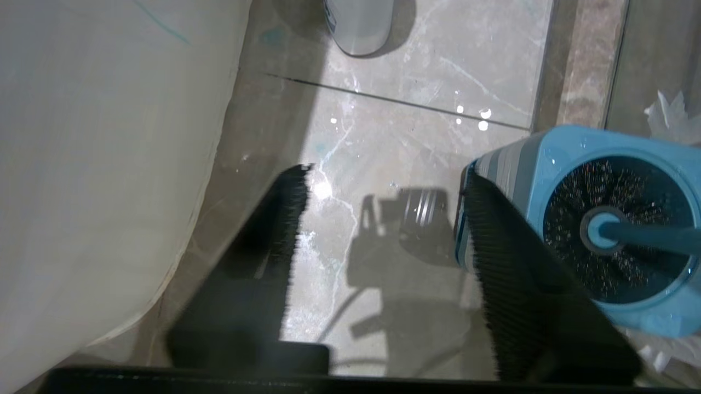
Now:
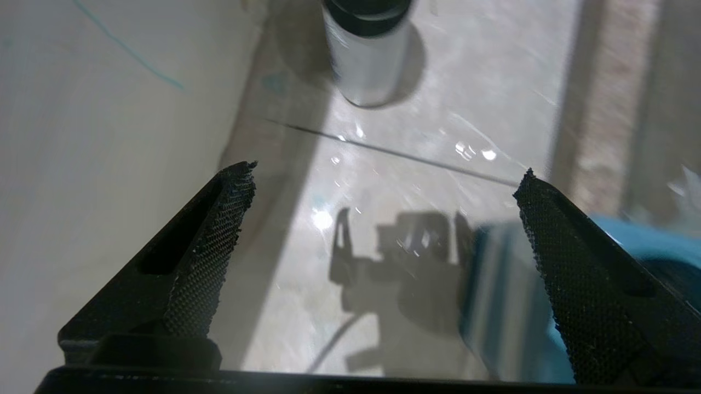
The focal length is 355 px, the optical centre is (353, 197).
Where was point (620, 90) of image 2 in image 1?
[600, 24]
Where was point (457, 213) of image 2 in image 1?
[449, 155]
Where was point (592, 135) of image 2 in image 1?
[574, 70]
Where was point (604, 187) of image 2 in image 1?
[583, 117]
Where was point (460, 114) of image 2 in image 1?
[450, 58]
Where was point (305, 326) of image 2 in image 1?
[316, 264]
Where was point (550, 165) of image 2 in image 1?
[536, 102]
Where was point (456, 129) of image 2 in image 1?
[447, 74]
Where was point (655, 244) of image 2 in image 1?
[617, 144]
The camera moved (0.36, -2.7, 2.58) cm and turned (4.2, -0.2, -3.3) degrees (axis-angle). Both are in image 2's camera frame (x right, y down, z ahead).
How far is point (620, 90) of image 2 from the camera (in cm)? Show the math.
In image 1: (600, 24)
Lens distortion: small
Without the rotation = (600, 24) rotated by (-4.2, 0.2, 3.3) degrees = (603, 69)
Parallax in y = 69 - 90 = -21 px
Pixels from centre = 69 - 197 = -128 px
Depth = (focal length * move down - pixels from centre * move ahead) / parallax = (355 * (-2.7) - (-128) * 2.58) / (-21) = (-958.5 - (-330.24)) / (-21) = -628.26 / (-21) = 29.9 cm
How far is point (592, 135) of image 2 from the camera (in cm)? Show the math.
In image 1: (574, 70)
Lens distortion: small
Without the rotation = (574, 70) rotated by (-4.2, 0.2, 3.3) degrees = (577, 111)
Parallax in y = 111 - 135 = -24 px
Pixels from centre = 111 - 197 = -86 px
Depth = (focal length * move down - pixels from centre * move ahead) / parallax = (355 * (-2.7) - (-86) * 2.58) / (-24) = (-958.5 - (-221.88)) / (-24) = -736.62 / (-24) = 30.7 cm
